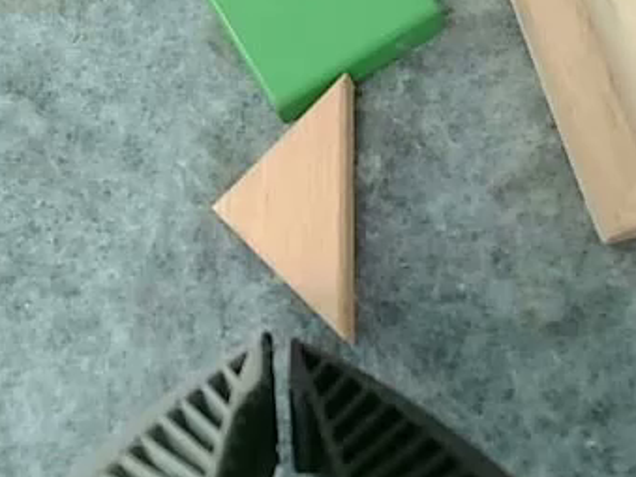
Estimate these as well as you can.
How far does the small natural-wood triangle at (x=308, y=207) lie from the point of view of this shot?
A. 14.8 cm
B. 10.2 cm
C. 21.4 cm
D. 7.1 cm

A

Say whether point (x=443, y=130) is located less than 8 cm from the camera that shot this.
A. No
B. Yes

A

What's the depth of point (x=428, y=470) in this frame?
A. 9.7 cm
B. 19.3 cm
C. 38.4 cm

A

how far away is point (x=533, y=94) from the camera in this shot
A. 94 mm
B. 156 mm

B

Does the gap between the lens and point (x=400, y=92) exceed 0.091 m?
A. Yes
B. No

A

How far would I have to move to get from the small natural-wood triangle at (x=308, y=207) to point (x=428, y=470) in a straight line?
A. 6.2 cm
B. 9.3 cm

A

